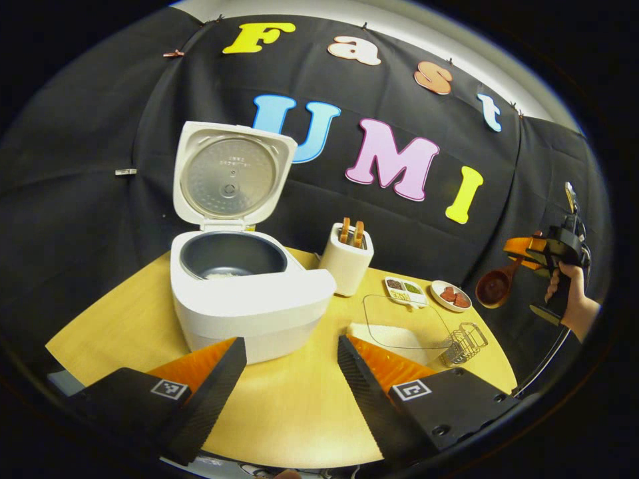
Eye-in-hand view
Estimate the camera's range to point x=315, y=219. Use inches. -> 32.2 in
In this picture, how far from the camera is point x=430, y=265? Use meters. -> 0.916 m
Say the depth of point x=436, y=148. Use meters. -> 0.725 m
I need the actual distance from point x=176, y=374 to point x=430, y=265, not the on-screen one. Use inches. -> 41.1 in
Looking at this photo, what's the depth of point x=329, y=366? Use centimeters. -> 34.5 cm
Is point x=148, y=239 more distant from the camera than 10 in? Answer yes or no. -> yes
